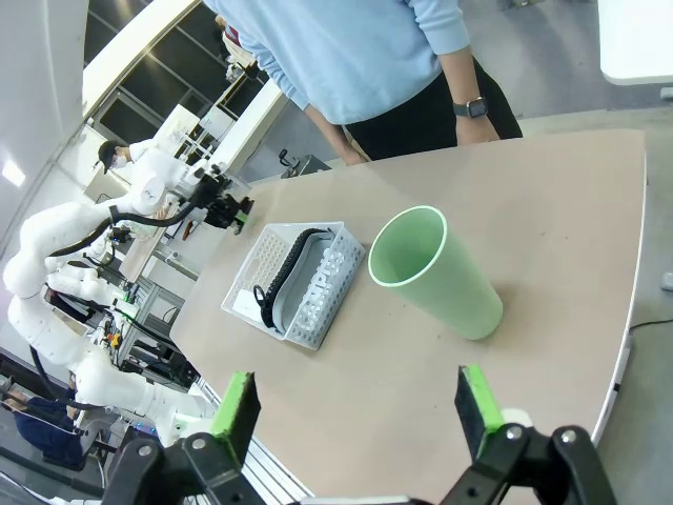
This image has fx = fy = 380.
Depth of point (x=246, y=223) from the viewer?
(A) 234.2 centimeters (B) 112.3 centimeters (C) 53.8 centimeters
(B) 112.3 centimeters

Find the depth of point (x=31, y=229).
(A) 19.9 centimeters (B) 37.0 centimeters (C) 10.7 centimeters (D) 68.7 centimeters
(D) 68.7 centimeters

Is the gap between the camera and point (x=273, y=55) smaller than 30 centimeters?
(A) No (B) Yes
(A) No

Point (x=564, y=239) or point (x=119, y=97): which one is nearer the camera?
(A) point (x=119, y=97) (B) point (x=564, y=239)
(B) point (x=564, y=239)

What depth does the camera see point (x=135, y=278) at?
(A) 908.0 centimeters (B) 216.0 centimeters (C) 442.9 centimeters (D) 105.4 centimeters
(B) 216.0 centimeters

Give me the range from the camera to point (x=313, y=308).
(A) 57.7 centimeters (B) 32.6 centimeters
(A) 57.7 centimeters

